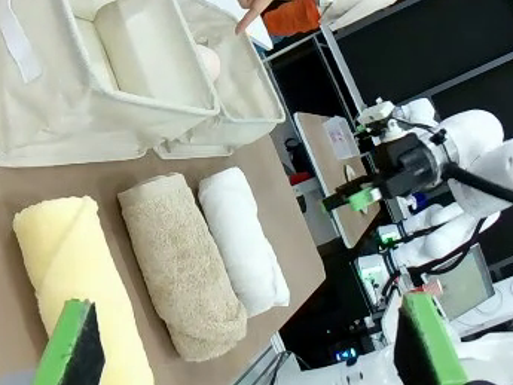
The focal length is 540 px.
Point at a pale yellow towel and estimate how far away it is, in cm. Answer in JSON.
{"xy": [67, 256], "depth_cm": 41.7}
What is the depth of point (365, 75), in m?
4.339
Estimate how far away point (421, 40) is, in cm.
410.6
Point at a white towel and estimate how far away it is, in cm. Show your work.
Location: (225, 196)
Edge pixels: (217, 175), (268, 308)
Apparent size = √((268 - 217)² + (308 - 175)²) = 142 px
Physical size ≈ 20.6 cm
Depth = focal length × physical size / apparent size = 540 × 20.6 / 142 = 78.3 cm
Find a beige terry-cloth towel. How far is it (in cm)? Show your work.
Location: (195, 301)
Edge pixels: (144, 183), (220, 354)
Apparent size = √((220 - 144)² + (354 - 183)²) = 187 px
Physical size ≈ 20.4 cm
Depth = focal length × physical size / apparent size = 540 × 20.4 / 187 = 58.9 cm
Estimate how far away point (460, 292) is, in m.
3.045
